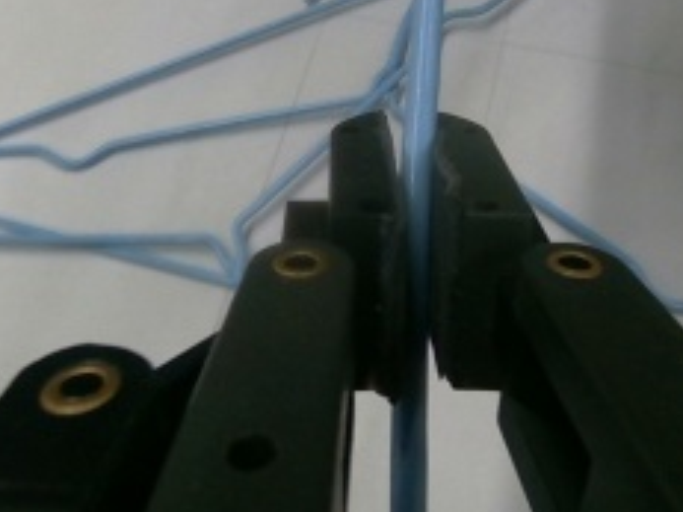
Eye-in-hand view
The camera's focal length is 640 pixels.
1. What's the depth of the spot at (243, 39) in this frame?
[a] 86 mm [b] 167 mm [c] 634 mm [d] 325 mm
d
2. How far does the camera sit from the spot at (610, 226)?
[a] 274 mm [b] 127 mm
a
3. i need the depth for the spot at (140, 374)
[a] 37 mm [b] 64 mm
b
